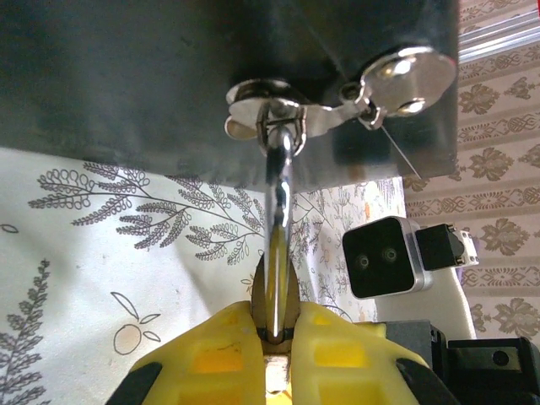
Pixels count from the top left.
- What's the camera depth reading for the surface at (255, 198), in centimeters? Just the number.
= 15.7
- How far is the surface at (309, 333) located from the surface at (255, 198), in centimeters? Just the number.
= 9.0
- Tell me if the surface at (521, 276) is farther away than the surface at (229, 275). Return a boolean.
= True
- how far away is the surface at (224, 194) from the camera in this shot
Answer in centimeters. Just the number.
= 13.6
